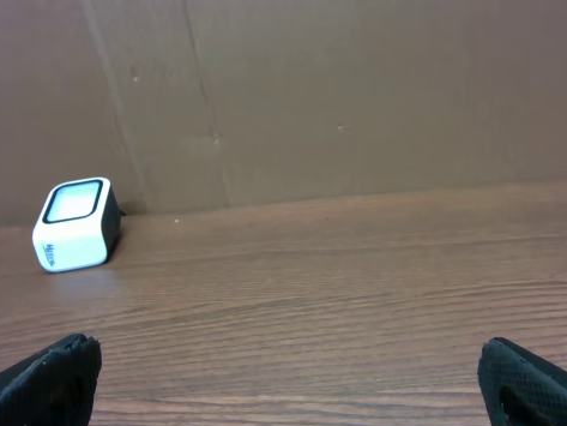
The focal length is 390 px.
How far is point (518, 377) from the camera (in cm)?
7.9
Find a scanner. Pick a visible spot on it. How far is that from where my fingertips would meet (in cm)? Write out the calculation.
Where the fingertips would meet: pixel (295, 357), depth ≈ 9.5 cm
Scanner: pixel (76, 225), depth ≈ 51.5 cm
Forward = object depth - fingertip depth = 51.5 - 9.5 = 42.0 cm
Right of the fingertips ≈ -29.3 cm
Down from the fingertips ≈ -2.1 cm
Straight-line distance = √(forward² + right² + down²) = √(42.0² + (-29.3)² + (-2.1)²) = 51.3 cm
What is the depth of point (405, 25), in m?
0.536
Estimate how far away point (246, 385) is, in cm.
31.8
